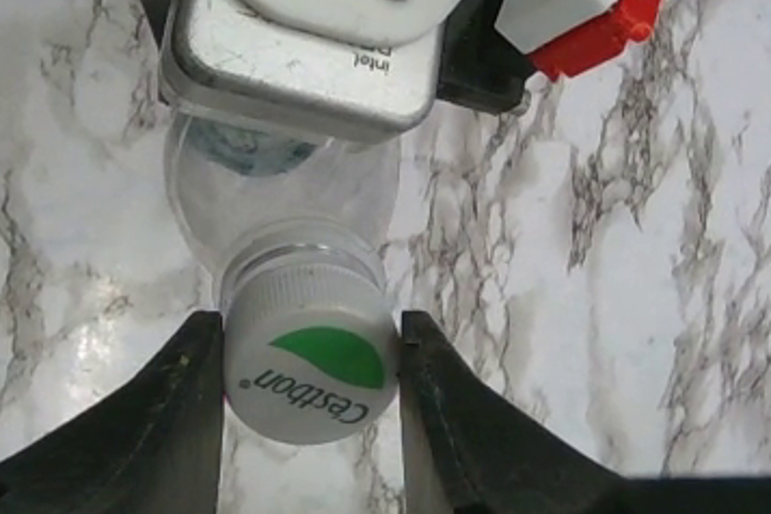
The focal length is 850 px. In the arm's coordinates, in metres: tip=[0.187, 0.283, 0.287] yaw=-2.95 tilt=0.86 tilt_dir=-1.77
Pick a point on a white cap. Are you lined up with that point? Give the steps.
White cap: pixel (312, 344)
Spot straight below the gripper: (314, 330)
Gap right in the image ≈ -0.003 m
Gap up in the image ≈ 0.000 m
Image right, in the arm's axes = (cos(yaw), sin(yaw)) = (cos(-2.95), sin(-2.95)) = (-0.982, -0.190)
Image up, in the arm's axes = (-sin(yaw), cos(yaw)) = (0.190, -0.982)
Move = gap right × image right + gap up × image up = -0.003 × (-0.982, -0.190) + 0.000 × (0.190, -0.982) = (0.003, 0.001) m
New position = tip + move = (0.187, 0.283) + (0.003, 0.001) = (0.190, 0.284) m
Distance to move = √(0.003² + 0.001²) = 0.003 m
Lined up (within 0.02 m)? 0.003 < 0.02, so yes
